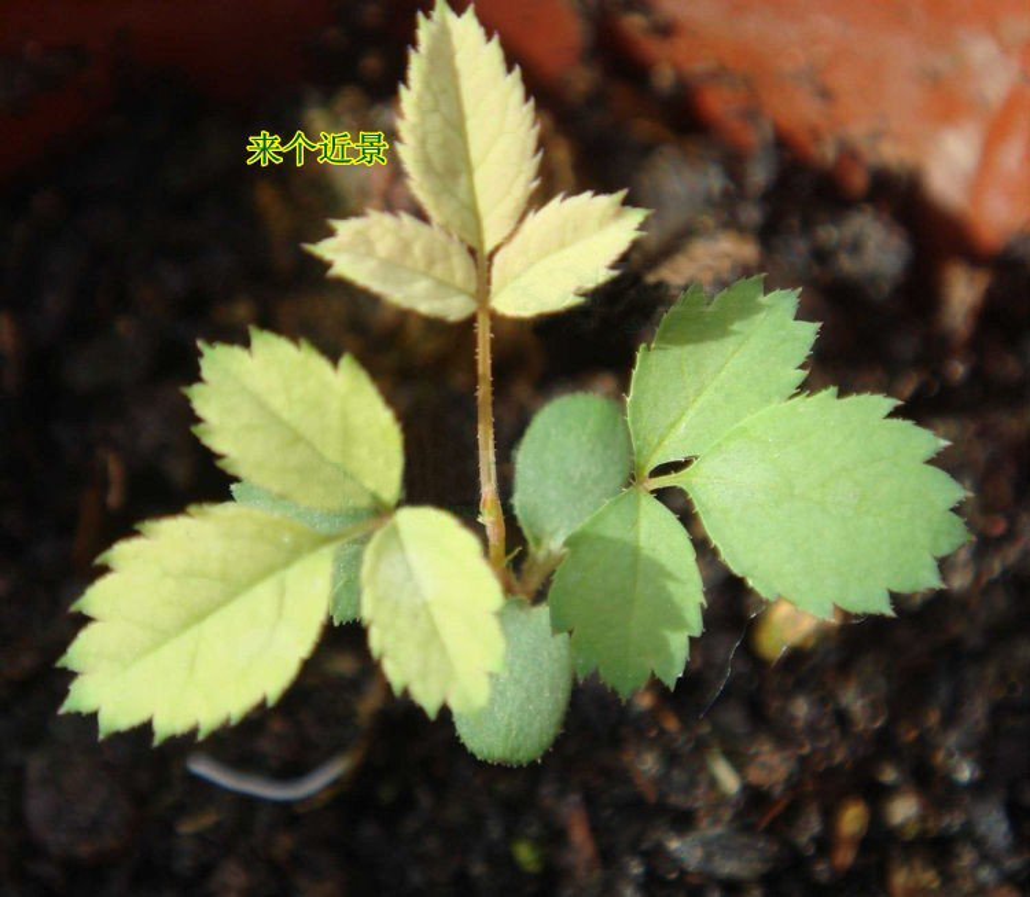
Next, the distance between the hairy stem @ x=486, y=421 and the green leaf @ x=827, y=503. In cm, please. 1.4
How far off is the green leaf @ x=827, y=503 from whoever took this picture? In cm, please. 6.3
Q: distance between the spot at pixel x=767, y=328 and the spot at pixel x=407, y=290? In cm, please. 1.5
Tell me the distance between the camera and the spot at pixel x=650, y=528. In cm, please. 6.5
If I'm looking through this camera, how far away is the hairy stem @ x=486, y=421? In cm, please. 6.4
